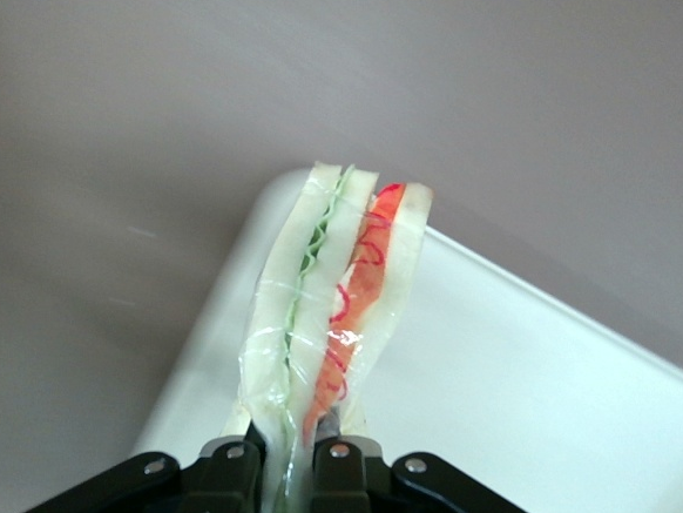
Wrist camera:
Prompt: Where in the image can you see the tray?
Response: <543, 393>

Prompt: If I'm looking through this camera, how far away is the spot at <239, 0> (m)? Answer in a sentence.
Response: Seen from the camera, the spot at <239, 0> lies at a depth of 0.237 m.

Prompt: Where in the image do you see a sandwich, and how far from the camera (in m)?
Response: <335, 290>, 0.148 m

Prompt: How far does the spot at <315, 146> lie from the point of view of this shot (m)? Answer in a sentence.
Response: The z-distance from the camera to the spot at <315, 146> is 0.259 m.

